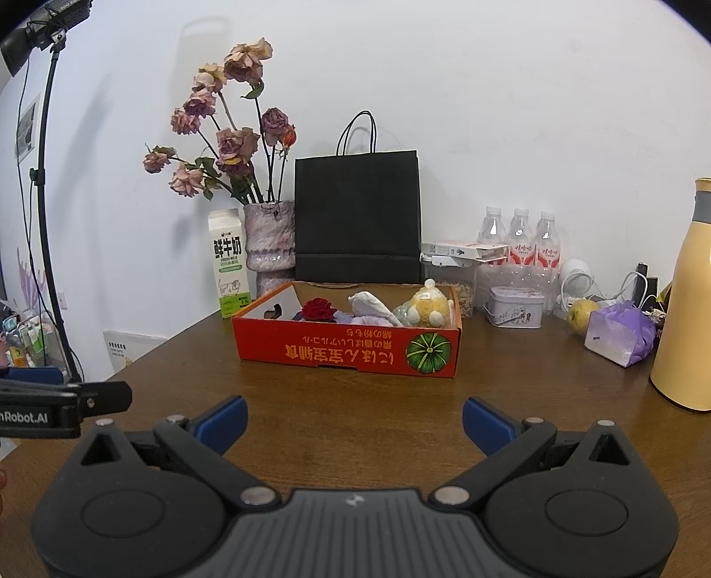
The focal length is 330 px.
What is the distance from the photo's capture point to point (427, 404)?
1.224 feet

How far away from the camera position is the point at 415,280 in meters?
0.620

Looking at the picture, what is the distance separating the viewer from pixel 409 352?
423mm

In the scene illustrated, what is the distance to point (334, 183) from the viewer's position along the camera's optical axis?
1.991ft

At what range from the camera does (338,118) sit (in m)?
0.649

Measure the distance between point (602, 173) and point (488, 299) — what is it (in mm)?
422

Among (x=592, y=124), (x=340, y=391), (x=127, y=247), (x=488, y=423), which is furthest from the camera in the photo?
(x=127, y=247)

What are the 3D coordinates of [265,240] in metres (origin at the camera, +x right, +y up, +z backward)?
(-0.189, 0.167, -0.656)

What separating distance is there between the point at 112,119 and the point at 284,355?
1.121 metres

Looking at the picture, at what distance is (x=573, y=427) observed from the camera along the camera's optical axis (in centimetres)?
29.9

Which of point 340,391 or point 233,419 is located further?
point 340,391

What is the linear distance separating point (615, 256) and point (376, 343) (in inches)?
25.06

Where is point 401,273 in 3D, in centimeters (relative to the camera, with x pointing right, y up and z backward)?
(8.6, 9.1, -62.3)

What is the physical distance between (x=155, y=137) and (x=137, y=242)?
34.8 cm

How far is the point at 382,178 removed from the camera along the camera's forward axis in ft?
1.888

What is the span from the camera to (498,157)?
1.973 feet

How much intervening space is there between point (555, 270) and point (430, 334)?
1.325ft

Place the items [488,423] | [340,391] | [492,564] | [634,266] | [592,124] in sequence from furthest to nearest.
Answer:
[634,266]
[592,124]
[340,391]
[488,423]
[492,564]

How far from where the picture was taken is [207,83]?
0.466 m

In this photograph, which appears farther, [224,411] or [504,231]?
[504,231]

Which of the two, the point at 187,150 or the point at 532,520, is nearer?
the point at 532,520

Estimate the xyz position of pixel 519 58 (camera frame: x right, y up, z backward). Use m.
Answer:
(0.365, 0.589, -0.495)

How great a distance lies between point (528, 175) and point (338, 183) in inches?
16.18
